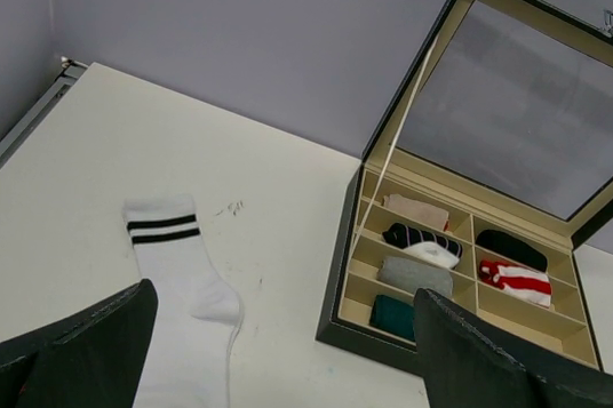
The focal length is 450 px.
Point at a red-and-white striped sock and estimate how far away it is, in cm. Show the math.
Pixel: (515, 280)
Edges: (478, 266), (551, 293)
Apparent size = √((551 - 478)² + (293 - 266)²) = 78 px
True size ≈ 9.8 cm
Depth = focal length × true size / apparent size = 450 × 9.8 / 78 = 56.5 cm
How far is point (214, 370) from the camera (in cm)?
40.9
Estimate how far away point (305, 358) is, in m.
0.454
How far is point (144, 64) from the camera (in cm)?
61.3
